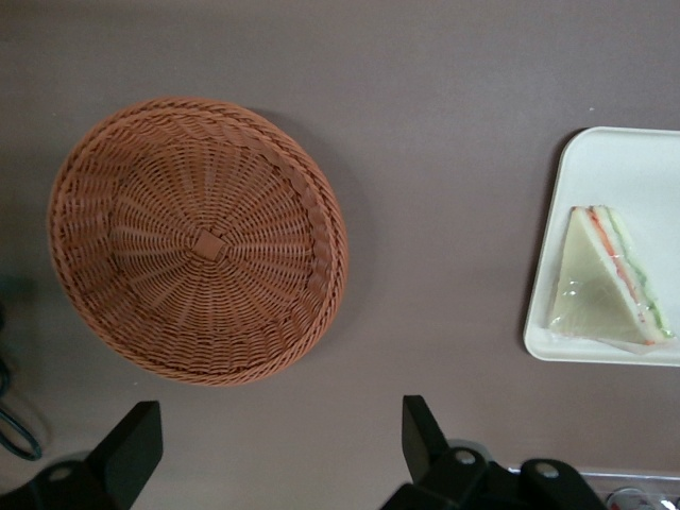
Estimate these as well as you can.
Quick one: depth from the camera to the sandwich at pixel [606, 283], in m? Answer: around 0.435 m
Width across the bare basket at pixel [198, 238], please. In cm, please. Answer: around 28.9 cm
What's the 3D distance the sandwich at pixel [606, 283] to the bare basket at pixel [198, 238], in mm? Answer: around 436 mm
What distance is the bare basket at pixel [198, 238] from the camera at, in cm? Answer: around 43.7 cm
